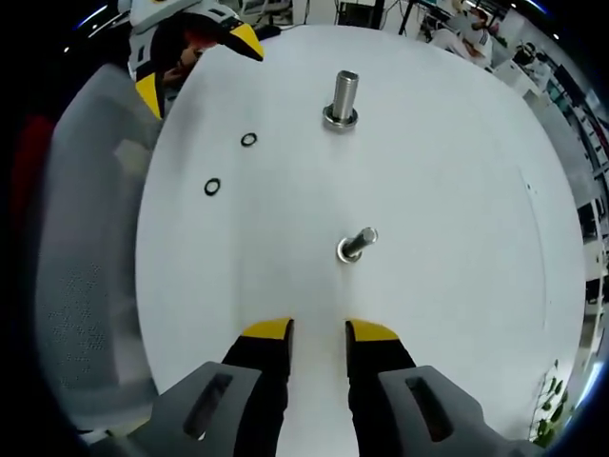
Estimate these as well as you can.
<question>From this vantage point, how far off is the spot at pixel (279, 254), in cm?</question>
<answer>about 15.9 cm</answer>
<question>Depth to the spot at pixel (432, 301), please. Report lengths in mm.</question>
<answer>about 150 mm</answer>
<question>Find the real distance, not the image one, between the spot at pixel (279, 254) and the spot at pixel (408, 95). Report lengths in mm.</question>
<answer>about 273 mm</answer>
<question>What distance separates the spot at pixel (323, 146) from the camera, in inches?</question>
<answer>about 7.3 in</answer>
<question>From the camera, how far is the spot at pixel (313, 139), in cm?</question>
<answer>about 18.7 cm</answer>
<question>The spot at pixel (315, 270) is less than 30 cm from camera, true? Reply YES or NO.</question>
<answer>YES</answer>
